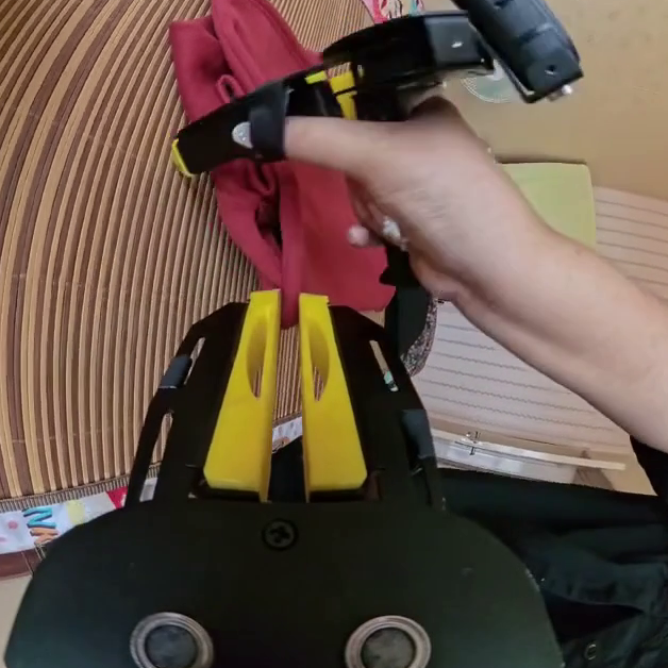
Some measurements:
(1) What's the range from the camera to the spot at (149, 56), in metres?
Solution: 0.109
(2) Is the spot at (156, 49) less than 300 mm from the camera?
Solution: yes
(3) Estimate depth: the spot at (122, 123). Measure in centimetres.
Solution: 11.6
